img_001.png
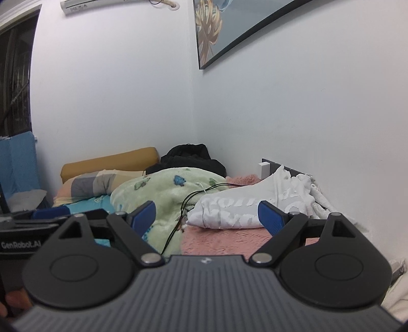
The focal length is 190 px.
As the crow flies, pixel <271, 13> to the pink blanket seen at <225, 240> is 66.0 cm.
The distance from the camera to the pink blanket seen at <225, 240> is 37.3 cm.
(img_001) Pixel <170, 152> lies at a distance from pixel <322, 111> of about 113.0 cm.
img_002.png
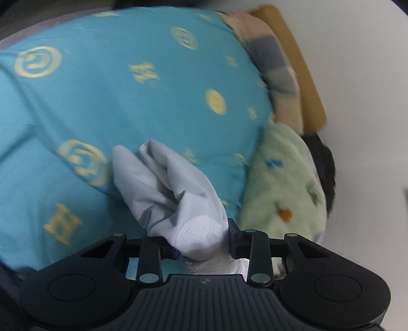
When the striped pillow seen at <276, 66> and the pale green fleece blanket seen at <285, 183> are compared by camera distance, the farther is the striped pillow.
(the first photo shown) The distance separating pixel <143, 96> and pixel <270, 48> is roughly 116.6 cm.
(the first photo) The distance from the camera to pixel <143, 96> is 144.5 cm.
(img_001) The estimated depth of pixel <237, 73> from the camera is 81.6 cm.
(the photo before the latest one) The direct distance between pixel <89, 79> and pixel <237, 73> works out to 123.7 cm.
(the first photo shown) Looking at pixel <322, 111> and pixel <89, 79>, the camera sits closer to pixel <322, 111>.
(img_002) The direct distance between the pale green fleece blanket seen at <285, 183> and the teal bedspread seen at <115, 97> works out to 45.5 cm.
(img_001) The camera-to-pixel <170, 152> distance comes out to 139.4 cm.
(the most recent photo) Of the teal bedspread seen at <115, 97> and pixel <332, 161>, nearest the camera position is the teal bedspread seen at <115, 97>.
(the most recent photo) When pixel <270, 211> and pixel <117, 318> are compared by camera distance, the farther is pixel <270, 211>.
